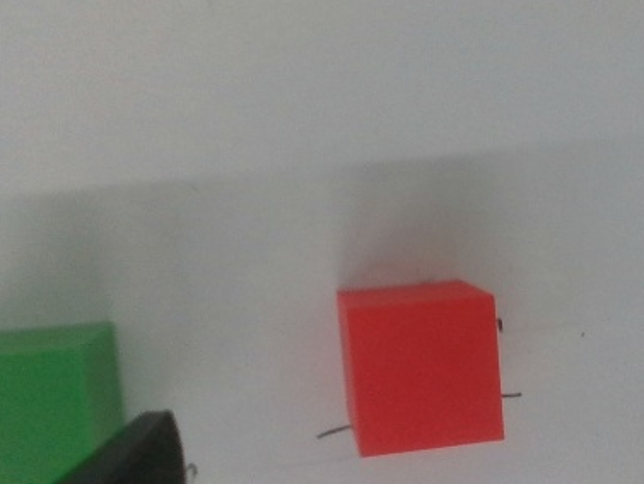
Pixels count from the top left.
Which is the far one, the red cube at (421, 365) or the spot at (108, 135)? The spot at (108, 135) is farther.
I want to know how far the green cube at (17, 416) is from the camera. Close to 24.1cm.
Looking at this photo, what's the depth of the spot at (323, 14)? 29.1cm from the camera.
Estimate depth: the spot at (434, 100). 29.5cm from the camera.
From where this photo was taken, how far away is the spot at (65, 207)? 28.9cm from the camera.
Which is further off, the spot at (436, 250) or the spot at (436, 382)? The spot at (436, 250) is deeper.
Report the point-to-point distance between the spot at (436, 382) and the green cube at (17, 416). Straight line: 12.5cm.
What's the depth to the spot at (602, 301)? I'd say 30.2cm.
